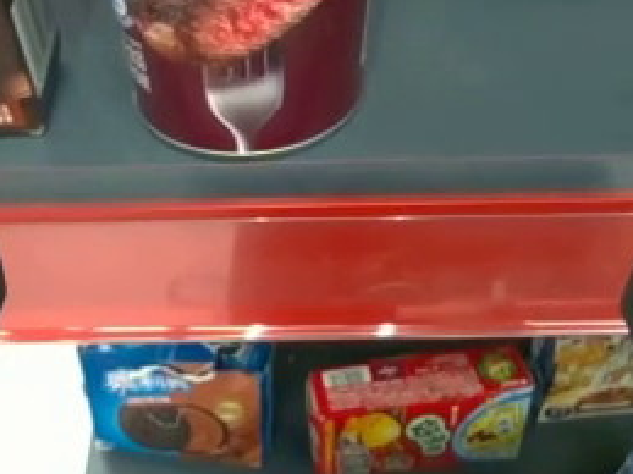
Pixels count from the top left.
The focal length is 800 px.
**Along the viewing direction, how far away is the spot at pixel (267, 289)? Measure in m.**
About 0.217m.

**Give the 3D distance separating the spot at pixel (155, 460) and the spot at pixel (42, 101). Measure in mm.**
About 428mm.

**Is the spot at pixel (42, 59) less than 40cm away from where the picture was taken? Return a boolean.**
True

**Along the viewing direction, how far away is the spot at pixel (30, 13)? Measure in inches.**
About 8.4in.

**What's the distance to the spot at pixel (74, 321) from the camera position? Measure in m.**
About 0.219m.

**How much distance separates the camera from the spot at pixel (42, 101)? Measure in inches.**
About 8.6in.

